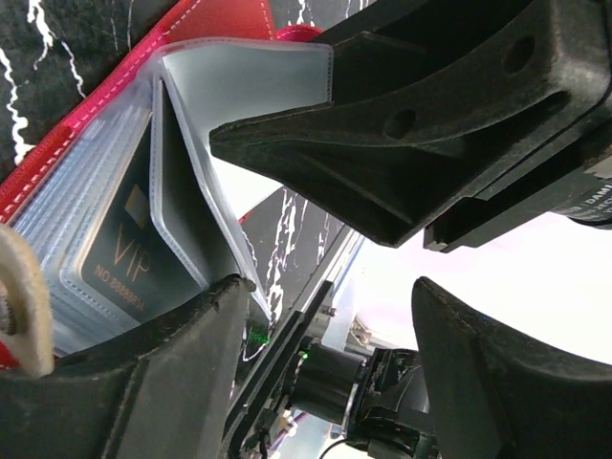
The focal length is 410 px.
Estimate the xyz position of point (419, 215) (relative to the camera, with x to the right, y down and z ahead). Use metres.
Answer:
(0.038, -0.005, 0.135)

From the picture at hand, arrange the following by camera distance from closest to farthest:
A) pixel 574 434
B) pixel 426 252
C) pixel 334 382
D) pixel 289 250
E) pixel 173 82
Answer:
pixel 574 434 → pixel 173 82 → pixel 289 250 → pixel 334 382 → pixel 426 252

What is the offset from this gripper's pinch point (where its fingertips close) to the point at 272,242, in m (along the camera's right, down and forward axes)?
(-0.029, -0.011, 0.119)

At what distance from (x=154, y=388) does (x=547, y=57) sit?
94 millimetres

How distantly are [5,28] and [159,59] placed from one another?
0.041 meters

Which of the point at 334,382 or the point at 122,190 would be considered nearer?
the point at 122,190

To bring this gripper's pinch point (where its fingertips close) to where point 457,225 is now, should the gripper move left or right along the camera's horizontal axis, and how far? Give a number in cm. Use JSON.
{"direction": "right", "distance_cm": 4.6}

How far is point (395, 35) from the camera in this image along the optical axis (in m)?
0.127

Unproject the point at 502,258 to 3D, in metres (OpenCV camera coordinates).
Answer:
(0.275, 0.041, 0.559)

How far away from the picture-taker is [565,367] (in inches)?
2.48

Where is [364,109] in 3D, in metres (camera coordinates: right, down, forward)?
(0.017, -0.033, 0.114)

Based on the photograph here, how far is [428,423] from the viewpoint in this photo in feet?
1.015

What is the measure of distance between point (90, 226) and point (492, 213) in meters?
0.112

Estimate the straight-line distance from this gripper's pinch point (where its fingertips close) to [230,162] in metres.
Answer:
0.056

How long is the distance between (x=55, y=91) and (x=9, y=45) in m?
0.014

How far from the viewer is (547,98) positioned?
0.082m

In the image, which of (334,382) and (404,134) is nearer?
(404,134)

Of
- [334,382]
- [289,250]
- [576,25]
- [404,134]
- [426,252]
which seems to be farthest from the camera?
[426,252]

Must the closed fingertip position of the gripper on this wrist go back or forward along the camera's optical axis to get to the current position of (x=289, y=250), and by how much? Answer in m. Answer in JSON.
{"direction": "forward", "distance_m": 0.154}

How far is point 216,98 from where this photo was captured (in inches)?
5.67

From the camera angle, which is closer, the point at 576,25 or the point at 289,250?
the point at 576,25

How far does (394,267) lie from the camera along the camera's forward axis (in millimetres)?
647

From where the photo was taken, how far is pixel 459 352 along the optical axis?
91 millimetres

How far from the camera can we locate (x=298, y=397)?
1.194 feet

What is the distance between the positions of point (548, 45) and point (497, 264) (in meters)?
0.549

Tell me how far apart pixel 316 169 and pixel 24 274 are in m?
0.106

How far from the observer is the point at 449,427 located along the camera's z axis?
0.099m
